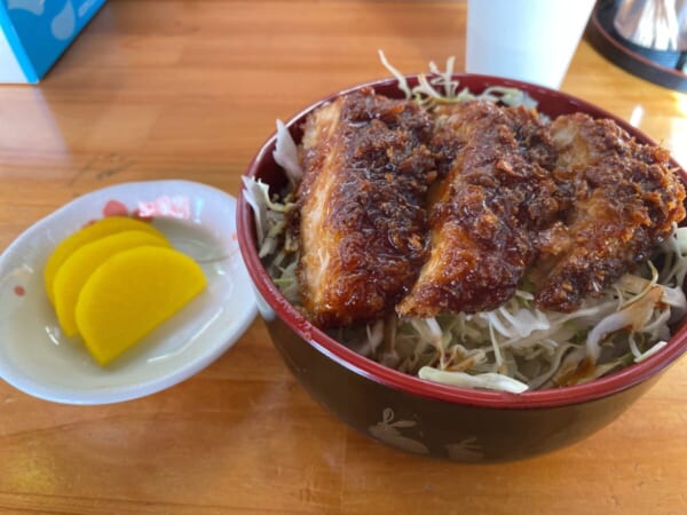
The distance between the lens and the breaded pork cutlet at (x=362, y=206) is 24.8 cm.
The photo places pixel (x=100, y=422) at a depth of 27.9 cm.
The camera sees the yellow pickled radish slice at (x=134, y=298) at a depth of 30.6 cm.
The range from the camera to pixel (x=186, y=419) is 27.9 cm.
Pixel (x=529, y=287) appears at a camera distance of 25.6 cm.
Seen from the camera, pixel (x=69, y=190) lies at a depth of 37.5 cm.
